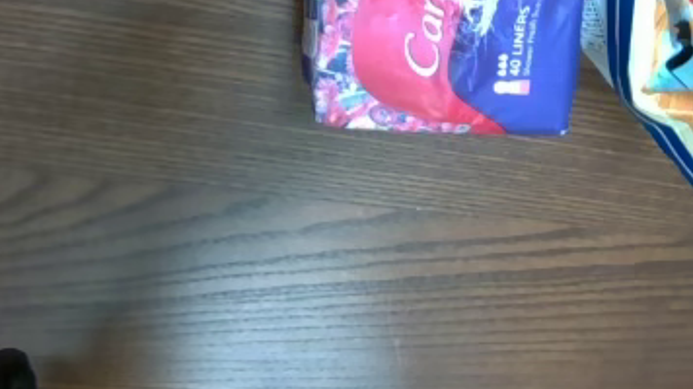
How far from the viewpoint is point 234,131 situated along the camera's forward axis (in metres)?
0.322

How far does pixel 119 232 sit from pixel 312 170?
0.106m

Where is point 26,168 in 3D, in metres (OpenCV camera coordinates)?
(-0.160, -0.013, 0.317)

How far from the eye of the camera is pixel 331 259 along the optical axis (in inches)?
13.82

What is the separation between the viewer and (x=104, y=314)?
34.7 centimetres

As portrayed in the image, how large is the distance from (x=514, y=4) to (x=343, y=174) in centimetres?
12.7

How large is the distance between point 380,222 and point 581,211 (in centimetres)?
11.6

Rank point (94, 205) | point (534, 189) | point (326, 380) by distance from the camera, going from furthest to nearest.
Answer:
1. point (326, 380)
2. point (534, 189)
3. point (94, 205)

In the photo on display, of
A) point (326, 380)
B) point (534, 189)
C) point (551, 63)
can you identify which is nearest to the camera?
point (551, 63)

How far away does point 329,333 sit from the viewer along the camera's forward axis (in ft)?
1.201

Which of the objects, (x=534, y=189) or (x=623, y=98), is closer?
(x=623, y=98)

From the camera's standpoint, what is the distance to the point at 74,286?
1.117ft

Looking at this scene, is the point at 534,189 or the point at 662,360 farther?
the point at 662,360

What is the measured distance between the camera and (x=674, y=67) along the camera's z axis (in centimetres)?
26.9

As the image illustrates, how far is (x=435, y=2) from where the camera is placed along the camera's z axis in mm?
252

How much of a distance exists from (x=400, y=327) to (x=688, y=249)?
17.9 cm

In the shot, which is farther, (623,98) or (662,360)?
(662,360)

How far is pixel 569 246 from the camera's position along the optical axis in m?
0.365

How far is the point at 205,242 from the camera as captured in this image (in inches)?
13.37

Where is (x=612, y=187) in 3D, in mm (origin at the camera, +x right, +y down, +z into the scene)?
(151, -4, 356)

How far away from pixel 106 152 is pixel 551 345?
278 mm

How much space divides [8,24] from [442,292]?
26.3 centimetres

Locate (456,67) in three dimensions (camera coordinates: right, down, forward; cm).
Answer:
(4.6, -5.4, 26.3)
